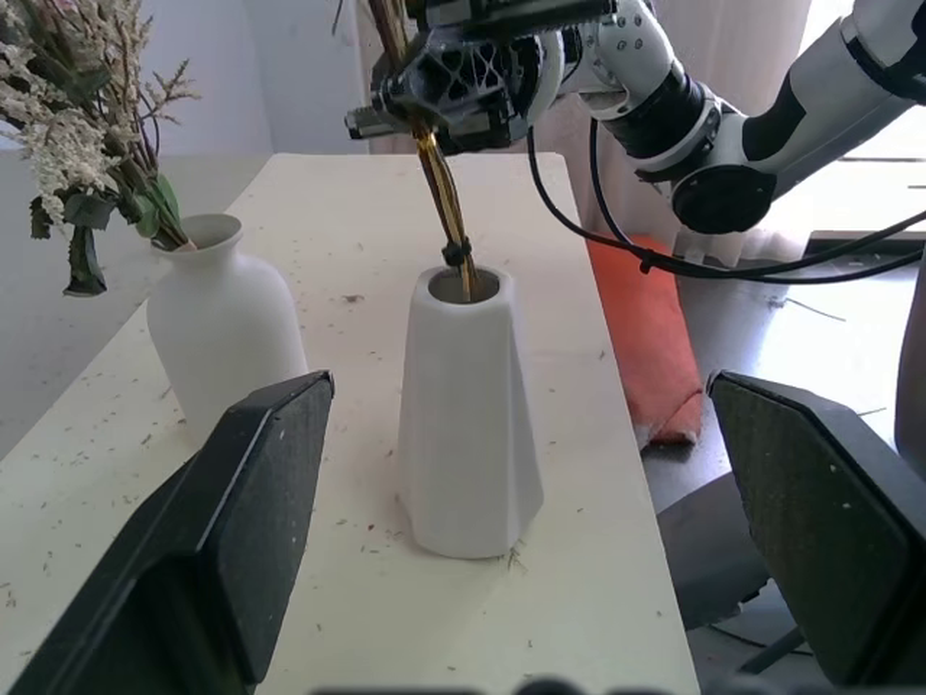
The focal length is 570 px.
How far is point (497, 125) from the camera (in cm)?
22.0
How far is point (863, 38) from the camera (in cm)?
29.5
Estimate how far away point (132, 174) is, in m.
0.243
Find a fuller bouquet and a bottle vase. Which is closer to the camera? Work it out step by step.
Fuller bouquet: pixel (80, 125), depth ≈ 20.9 cm
Bottle vase: pixel (223, 326), depth ≈ 28.1 cm
Comparison: 20.9 < 28.1
Closer to the camera: fuller bouquet
